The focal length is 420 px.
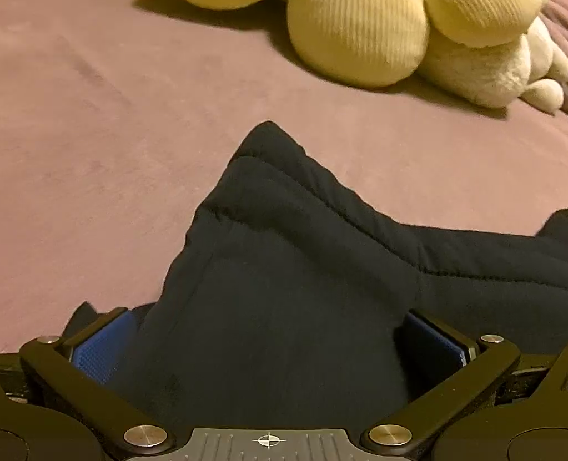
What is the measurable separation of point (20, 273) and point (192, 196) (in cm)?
10.0

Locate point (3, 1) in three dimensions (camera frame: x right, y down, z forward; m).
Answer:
(-0.342, -0.280, 0.366)

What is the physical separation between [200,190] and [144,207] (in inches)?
1.34

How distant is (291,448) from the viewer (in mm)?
61

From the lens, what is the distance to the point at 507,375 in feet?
0.27

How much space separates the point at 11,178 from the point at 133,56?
17.9cm

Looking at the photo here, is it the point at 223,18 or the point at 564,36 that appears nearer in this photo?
the point at 223,18

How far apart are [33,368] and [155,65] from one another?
297mm

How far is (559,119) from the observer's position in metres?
0.55

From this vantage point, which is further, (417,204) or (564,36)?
(564,36)

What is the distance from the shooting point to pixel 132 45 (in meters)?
0.34

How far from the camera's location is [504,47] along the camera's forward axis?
1.252 ft

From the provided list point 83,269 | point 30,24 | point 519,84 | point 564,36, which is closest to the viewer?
point 83,269

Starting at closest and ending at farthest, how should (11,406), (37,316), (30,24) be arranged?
(11,406) → (37,316) → (30,24)

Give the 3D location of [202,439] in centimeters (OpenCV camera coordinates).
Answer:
(-1.3, 3.5, 6.2)

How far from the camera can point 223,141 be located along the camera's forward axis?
26.2 cm

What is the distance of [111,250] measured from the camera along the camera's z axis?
178 mm

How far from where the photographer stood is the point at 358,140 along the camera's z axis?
1.020 feet

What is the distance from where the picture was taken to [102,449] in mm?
56

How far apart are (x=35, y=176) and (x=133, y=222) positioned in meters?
0.07

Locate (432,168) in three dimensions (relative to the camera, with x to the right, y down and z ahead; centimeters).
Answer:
(11.6, -4.7, 30.8)

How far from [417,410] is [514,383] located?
0.112 ft

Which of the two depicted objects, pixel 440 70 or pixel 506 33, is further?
pixel 440 70
